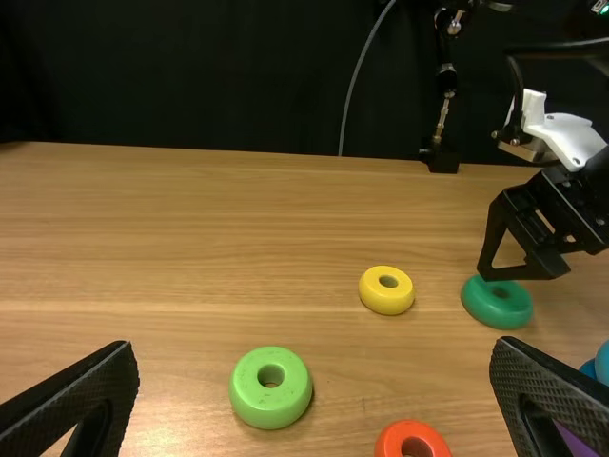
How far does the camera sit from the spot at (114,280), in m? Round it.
0.33
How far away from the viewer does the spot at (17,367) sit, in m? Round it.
0.25
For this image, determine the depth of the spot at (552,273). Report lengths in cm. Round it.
24
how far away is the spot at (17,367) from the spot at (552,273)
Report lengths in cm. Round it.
36
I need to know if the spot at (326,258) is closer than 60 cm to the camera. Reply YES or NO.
YES
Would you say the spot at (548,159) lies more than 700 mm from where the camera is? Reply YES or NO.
NO
